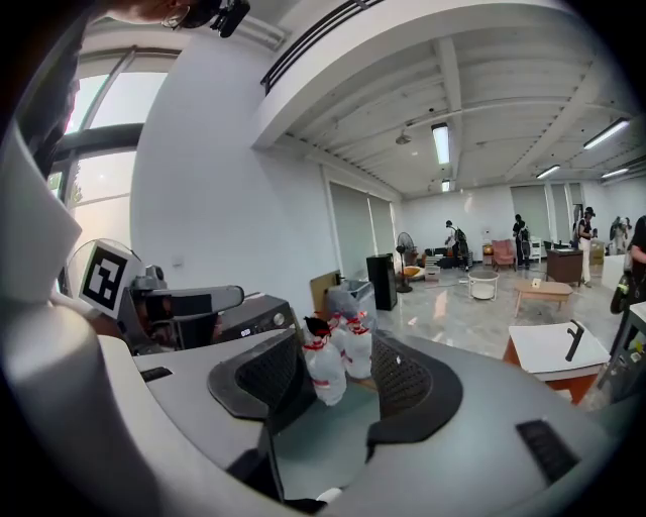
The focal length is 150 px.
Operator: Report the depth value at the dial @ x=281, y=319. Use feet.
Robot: ~2.6 feet.
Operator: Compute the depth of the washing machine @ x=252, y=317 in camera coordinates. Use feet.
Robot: ~2.3 feet.
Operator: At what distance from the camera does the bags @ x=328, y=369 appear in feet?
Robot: ~3.0 feet.
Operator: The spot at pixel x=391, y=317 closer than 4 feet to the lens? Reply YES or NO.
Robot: NO.
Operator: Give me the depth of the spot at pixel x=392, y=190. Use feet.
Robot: ~14.6 feet.
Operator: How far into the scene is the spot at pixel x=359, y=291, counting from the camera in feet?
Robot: ~6.2 feet.
